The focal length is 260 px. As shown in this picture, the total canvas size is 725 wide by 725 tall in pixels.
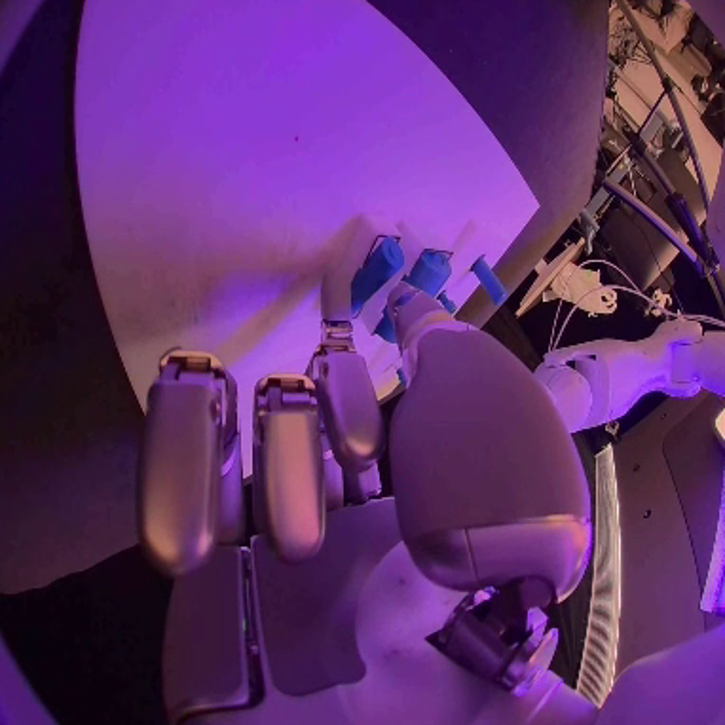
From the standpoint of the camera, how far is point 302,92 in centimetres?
6.2

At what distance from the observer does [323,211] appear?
0.343 feet

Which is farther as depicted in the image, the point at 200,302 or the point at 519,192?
the point at 519,192

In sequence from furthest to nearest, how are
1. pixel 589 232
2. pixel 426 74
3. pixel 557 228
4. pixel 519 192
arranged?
pixel 589 232, pixel 557 228, pixel 519 192, pixel 426 74

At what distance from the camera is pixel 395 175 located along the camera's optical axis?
0.111 m

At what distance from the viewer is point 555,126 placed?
0.483 ft

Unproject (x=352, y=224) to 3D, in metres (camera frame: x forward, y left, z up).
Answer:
(0.121, 0.006, 0.055)

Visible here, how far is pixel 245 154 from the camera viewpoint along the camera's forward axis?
0.067 metres

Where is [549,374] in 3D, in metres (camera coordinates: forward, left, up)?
(0.336, -0.294, -0.017)

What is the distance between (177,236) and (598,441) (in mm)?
3735

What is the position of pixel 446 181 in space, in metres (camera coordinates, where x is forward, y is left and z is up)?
(0.134, -0.050, 0.088)

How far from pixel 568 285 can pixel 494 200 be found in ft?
5.306

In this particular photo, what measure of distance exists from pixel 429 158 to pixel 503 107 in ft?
0.206

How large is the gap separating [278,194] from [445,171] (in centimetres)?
9.7

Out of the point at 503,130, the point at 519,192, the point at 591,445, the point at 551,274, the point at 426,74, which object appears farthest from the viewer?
the point at 591,445

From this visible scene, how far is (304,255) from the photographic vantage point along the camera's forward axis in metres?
0.118

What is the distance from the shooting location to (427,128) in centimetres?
9.8

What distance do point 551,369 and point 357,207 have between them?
1.277 feet

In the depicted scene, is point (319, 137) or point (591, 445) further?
point (591, 445)

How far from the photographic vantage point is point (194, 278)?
0.288 feet

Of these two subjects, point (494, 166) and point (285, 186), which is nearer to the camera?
point (285, 186)

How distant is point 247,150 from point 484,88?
0.120 meters

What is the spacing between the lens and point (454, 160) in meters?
0.123
